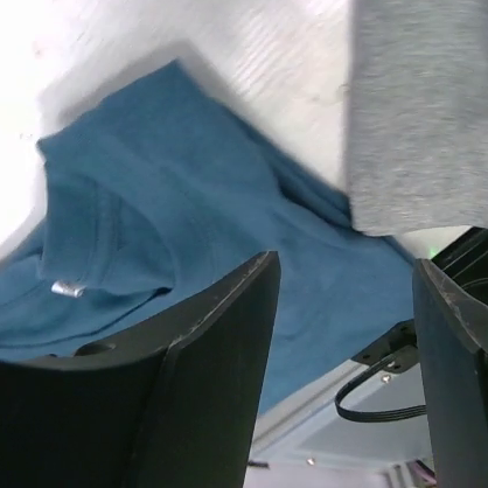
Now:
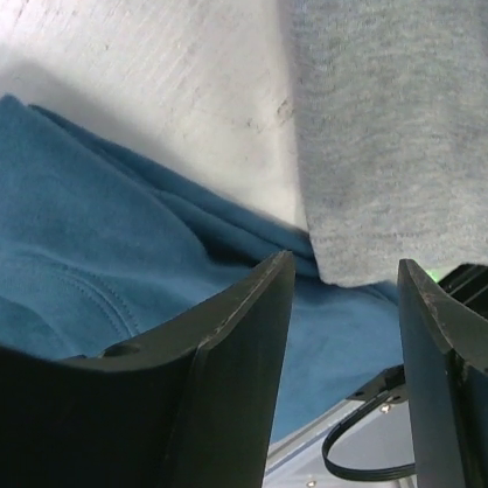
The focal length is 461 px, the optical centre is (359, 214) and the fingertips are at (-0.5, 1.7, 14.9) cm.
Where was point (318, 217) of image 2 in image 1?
[357, 175]
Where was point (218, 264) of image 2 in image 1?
[286, 198]
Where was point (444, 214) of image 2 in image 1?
[449, 182]
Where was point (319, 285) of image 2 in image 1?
[351, 232]
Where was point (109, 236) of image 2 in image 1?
[220, 164]
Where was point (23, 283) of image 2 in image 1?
[151, 196]
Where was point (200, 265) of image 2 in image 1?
[275, 195]
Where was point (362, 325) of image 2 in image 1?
[379, 275]
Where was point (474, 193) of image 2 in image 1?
[473, 165]
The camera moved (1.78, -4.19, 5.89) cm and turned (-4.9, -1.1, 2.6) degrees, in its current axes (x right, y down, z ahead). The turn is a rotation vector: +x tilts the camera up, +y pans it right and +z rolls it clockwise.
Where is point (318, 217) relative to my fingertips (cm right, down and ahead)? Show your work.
In image 1: (357, 175)
Lens distortion: small
Without the rotation = (357, 175) rotated by (4.9, 1.1, -2.6) degrees = (363, 135)
Shift in y = 135 - 217 = -82 px
Pixels from centre = 135 - 214 = -79 px
Depth = (focal length * move down - pixels from centre * move ahead) / shift = (461 * (-4.19) - (-79) * 5.89) / (-82) = (-1931.59 - (-465.31)) / (-82) = -1466.28 / (-82) = 17.9 cm
Right of the camera = (x - centre x) * depth / focal length = (318 - 359) * 17.9 / 461 = -1.6 cm
Down from the camera = (y - centre y) * depth / focal length = (217 - 214) * 17.9 / 461 = 0.1 cm
Offset = (right, down, depth) - fingertips = (-1.6, 0.1, 17.9) - (-0.5, 1.7, 14.9) = (-1.1, -1.6, 3.0) cm
If I closed now, would that point be between the fingertips? no
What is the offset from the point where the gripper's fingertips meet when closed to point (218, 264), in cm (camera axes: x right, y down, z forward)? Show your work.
In image 1: (286, 198)
Lens distortion: small
Without the rotation = (286, 198) rotated by (4.9, 1.1, -2.6) degrees = (293, 162)
Shift in y = 162 - 264 = -102 px
Pixels from centre = 162 - 214 = -52 px
Depth = (focal length * move down - pixels from centre * move ahead) / shift = (461 * (-4.19) - (-52) * 5.89) / (-102) = (-1931.59 - (-306.28)) / (-102) = -1625.31 / (-102) = 15.9 cm
Right of the camera = (x - centre x) * depth / focal length = (218 - 359) * 15.9 / 461 = -4.9 cm
Down from the camera = (y - centre y) * depth / focal length = (264 - 214) * 15.9 / 461 = 1.7 cm
Offset = (right, down, depth) - fingertips = (-4.9, 1.7, 15.9) - (-0.5, 1.7, 14.9) = (-4.4, 0.0, 1.0) cm
If I closed now, would that point be between the fingertips? maybe
